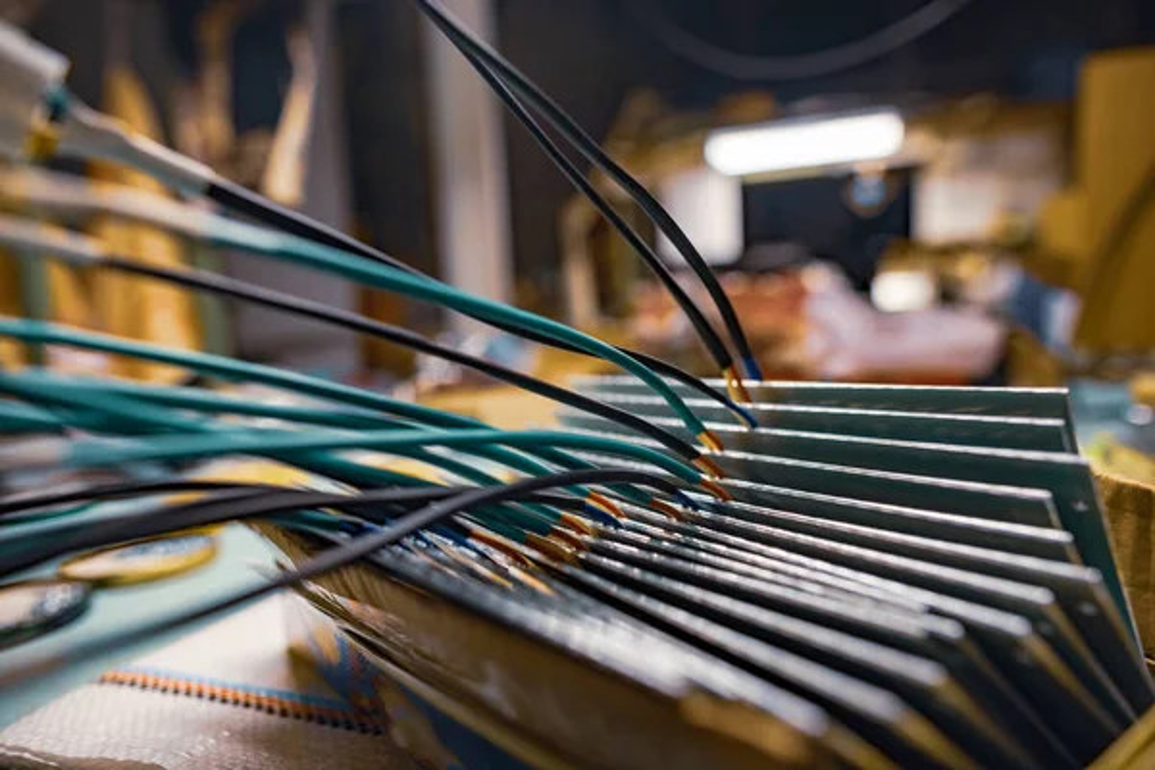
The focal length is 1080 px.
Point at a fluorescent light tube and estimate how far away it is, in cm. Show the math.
Location: (805, 143)
Edges: (707, 154), (905, 131)
Size in pixels = √((905 − 707)² + (154 − 131)²) = 199 px
Real size ≈ 55.0 cm
Distance = focal length × real size / size in pixels = 1080 × 55.0 / 199 = 298.5 cm
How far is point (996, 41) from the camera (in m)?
3.45
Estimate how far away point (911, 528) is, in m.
0.76
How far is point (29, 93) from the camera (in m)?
0.71
